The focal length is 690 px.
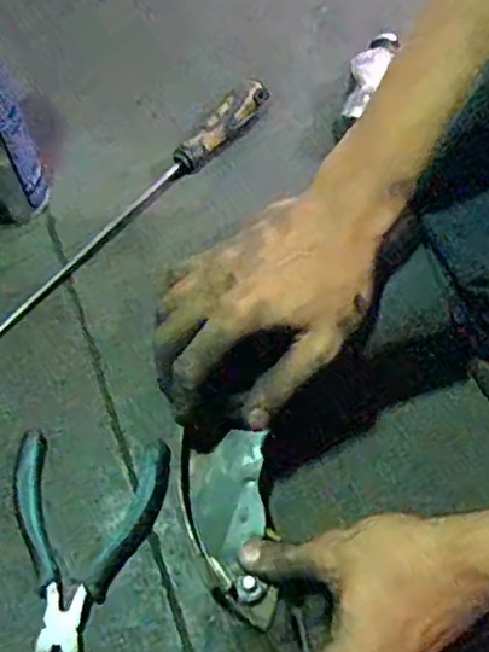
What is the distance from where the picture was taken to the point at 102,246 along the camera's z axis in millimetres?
556

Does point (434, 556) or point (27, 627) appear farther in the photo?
point (27, 627)

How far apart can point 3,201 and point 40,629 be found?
1.039 ft

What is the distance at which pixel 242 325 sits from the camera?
0.38 m

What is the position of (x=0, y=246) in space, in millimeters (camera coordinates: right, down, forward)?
(-200, -65, 564)

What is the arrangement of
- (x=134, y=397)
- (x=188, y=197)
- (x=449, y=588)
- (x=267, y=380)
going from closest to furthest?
(x=449, y=588)
(x=267, y=380)
(x=134, y=397)
(x=188, y=197)

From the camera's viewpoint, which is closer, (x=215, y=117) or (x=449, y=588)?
(x=449, y=588)

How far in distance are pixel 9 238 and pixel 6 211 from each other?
2.3 cm

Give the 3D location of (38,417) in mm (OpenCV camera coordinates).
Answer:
(-147, 65, 490)

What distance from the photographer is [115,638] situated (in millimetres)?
425

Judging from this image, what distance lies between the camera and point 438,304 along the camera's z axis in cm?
43.2

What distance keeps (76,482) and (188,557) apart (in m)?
0.09

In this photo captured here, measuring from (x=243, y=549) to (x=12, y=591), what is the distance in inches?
5.99

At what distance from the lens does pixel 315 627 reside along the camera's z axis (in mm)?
411

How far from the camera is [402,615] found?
34.3 centimetres

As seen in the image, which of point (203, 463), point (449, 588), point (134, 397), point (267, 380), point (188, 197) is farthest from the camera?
point (188, 197)

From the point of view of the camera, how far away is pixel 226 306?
0.37 m

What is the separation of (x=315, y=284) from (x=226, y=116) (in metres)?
0.27

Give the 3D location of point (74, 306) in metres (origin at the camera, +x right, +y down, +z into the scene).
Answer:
(-0.132, -0.015, 0.534)

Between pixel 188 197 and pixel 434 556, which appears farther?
pixel 188 197

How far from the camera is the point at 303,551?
380mm

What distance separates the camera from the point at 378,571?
354mm

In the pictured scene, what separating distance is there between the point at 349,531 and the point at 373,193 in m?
0.18
